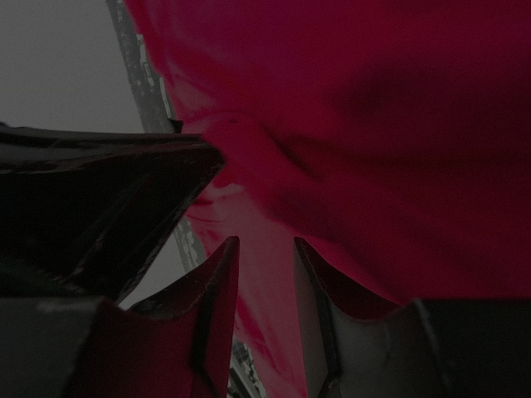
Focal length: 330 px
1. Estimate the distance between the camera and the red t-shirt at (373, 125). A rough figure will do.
10 centimeters
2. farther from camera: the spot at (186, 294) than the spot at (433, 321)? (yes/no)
yes
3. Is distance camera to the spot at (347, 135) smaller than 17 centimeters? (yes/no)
yes
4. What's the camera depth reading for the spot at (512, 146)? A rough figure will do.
7 centimeters
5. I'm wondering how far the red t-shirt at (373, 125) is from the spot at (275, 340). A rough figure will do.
22 centimeters
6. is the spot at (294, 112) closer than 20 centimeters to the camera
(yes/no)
yes
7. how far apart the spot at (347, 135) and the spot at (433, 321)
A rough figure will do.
8 centimeters
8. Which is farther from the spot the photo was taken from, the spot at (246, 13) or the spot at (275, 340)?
the spot at (275, 340)
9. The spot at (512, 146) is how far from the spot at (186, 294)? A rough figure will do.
8 centimeters
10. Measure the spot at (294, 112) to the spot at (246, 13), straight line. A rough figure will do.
5 centimeters
